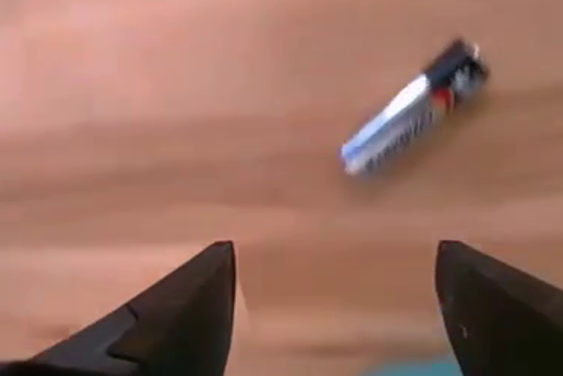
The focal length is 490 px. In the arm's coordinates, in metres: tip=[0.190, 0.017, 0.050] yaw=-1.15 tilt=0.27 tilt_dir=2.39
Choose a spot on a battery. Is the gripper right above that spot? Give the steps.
Battery: at (443, 88)
Where the gripper would land: (372, 161)
Error right in the picture ≈ 0.019 m
Error up in the picture ≈ 0.025 m
Picture right, in the arm's axes = (cos(yaw), sin(yaw)) = (cos(-1.15), sin(-1.15)) = (0.408, -0.913)
Picture up, in the arm's axes = (-sin(yaw), cos(yaw)) = (0.913, 0.408)
Move = error right · picture right + error up · picture up = 0.019 · (0.408, -0.913) + 0.025 · (0.913, 0.408) = (0.031, -0.007) m
Goal = tip + move = (0.190, 0.017) + (0.031, -0.007) = (0.221, 0.010) m
Distance to move = √(0.031² + (-0.007)²) = 0.032 m
Lined up (within 0.02 m)? 0.032 ≥ 0.02, so no
